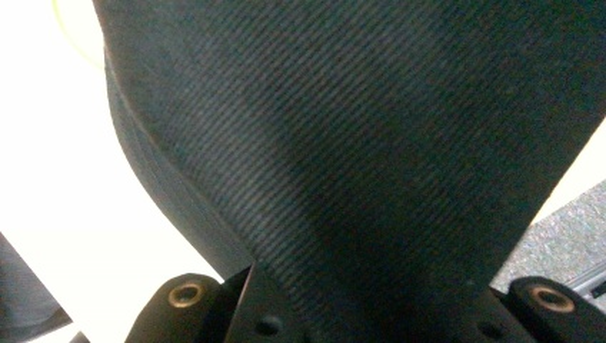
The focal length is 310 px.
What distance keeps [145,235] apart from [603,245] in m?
1.371

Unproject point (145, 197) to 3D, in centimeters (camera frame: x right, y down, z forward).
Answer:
(-15.7, 2.7, 31.0)

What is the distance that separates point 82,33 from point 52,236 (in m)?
0.202

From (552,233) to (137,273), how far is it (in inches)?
47.83

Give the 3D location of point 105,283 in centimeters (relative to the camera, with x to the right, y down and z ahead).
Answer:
(-20.3, 11.6, 31.8)

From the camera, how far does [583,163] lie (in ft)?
1.074

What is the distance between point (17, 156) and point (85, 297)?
0.156 meters

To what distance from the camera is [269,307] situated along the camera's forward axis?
0.061 meters

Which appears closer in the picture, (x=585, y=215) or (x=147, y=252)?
(x=147, y=252)

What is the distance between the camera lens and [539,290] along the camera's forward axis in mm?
62

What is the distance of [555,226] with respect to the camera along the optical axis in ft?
3.318

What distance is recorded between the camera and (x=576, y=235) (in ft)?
3.341

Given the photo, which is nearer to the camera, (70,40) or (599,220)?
(70,40)

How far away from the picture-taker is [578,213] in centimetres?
101.2

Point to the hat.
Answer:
(372, 143)

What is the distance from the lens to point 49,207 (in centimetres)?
30.8

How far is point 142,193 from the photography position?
1.014 ft

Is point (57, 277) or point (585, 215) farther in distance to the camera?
point (585, 215)
